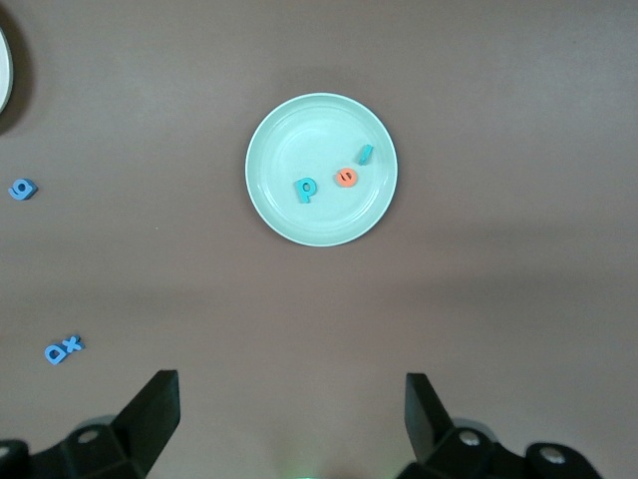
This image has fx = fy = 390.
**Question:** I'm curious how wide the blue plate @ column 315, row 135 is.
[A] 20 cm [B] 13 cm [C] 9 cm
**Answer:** [A] 20 cm

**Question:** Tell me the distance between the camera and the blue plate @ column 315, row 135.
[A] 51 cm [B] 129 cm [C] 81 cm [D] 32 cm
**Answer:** [A] 51 cm

